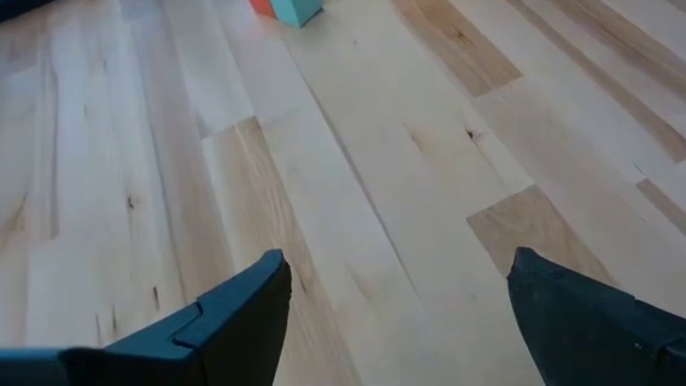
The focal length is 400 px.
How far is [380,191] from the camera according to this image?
24.0cm

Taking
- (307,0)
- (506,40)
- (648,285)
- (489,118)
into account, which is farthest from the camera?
(307,0)

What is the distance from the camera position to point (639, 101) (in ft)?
0.765

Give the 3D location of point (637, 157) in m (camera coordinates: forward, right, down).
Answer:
(0.215, 0.168, -0.020)

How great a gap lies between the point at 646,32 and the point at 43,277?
434mm

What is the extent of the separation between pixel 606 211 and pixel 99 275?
301 mm

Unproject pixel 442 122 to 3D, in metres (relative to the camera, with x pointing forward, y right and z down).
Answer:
(0.257, 0.065, -0.046)

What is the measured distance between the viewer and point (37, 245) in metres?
0.276

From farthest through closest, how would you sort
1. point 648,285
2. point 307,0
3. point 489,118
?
point 307,0 → point 489,118 → point 648,285

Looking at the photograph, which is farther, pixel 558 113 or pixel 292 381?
pixel 558 113

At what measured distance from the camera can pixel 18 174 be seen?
0.317 metres

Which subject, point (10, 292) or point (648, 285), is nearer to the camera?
point (648, 285)

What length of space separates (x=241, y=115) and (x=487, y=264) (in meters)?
0.204

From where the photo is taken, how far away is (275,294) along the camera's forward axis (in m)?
0.090

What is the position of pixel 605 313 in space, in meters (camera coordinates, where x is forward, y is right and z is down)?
(0.066, 0.046, 0.021)

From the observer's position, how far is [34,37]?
1.389 ft

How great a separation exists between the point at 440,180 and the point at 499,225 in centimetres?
4.3

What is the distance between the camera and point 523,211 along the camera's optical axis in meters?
0.213

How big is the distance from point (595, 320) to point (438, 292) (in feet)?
0.444

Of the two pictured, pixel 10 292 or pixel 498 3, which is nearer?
pixel 10 292

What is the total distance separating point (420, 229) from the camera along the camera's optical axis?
0.221m

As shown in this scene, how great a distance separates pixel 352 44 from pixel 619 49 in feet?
0.622

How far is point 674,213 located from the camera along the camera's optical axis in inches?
7.66
